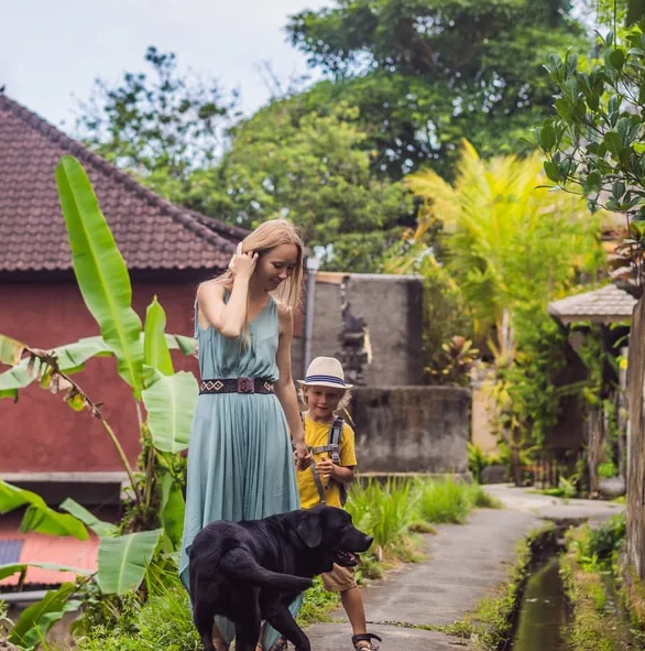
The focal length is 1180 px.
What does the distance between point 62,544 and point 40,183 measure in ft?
17.9

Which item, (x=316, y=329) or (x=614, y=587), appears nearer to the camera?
(x=614, y=587)

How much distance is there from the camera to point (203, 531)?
4.51m

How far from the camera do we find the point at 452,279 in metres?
27.2

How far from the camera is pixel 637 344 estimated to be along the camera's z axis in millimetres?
9623

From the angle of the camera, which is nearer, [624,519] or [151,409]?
[151,409]

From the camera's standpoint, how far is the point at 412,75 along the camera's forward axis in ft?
118

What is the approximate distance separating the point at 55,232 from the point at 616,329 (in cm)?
935

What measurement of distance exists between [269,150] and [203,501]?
21820mm

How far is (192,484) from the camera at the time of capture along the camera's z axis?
16.8ft

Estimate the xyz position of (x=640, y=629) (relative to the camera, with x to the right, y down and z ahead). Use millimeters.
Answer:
(1936, 1853, 7208)

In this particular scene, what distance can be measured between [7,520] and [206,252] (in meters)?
4.40

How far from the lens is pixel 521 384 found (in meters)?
21.5

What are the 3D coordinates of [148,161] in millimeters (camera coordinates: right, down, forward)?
(-3946, -3706, 26707)

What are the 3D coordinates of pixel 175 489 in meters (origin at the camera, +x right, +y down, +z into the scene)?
(-0.98, 1.10, 7.82)

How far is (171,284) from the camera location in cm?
1626

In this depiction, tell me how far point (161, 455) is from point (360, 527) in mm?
2271

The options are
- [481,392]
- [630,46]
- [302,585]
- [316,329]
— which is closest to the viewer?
[302,585]

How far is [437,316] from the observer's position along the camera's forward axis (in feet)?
85.0

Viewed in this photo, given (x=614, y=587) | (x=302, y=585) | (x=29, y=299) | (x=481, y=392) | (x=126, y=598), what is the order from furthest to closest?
1. (x=481, y=392)
2. (x=29, y=299)
3. (x=614, y=587)
4. (x=126, y=598)
5. (x=302, y=585)

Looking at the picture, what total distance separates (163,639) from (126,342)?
270 cm

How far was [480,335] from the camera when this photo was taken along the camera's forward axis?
93.6ft

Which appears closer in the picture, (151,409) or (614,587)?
(151,409)
